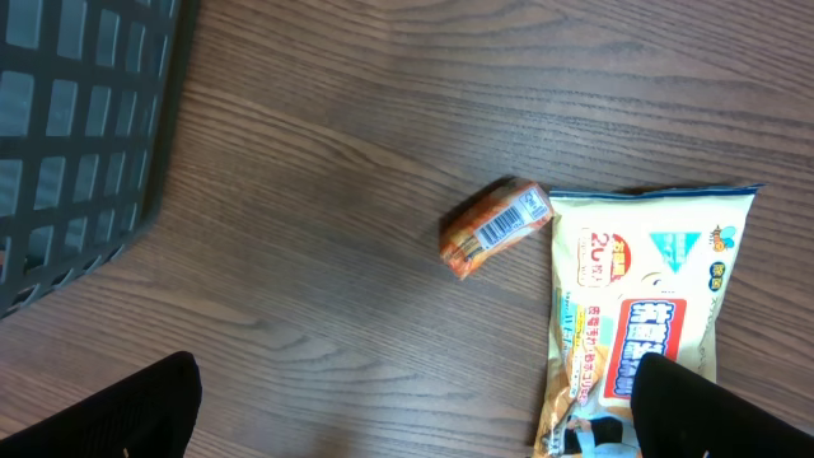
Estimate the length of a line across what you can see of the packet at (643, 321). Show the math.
True span ~ 12.1 cm
Edge pixels: (551, 315), (714, 326)
Span in pixels = sqrt((714 - 551)**2 + (326 - 315)**2) = 163 px
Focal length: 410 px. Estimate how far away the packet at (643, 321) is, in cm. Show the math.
Distance = focal length * true span / span in pixels = 410 * 12.1 / 163 = 30.4 cm
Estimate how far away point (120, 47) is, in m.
0.211
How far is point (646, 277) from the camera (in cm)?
29.3
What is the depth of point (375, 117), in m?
0.296
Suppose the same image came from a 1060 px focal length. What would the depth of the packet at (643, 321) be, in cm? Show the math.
Distance = focal length * true span / span in pixels = 1060 * 12.1 / 163 = 78.7 cm
